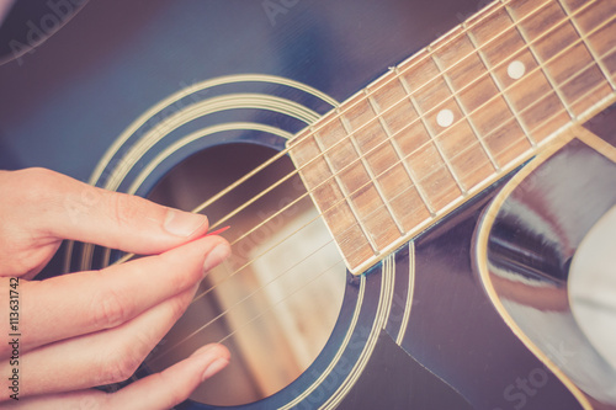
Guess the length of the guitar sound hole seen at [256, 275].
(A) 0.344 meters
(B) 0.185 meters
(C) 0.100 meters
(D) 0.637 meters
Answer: (C)
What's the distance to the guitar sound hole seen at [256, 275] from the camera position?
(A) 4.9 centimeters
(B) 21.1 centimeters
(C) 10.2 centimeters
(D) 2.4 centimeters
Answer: (B)
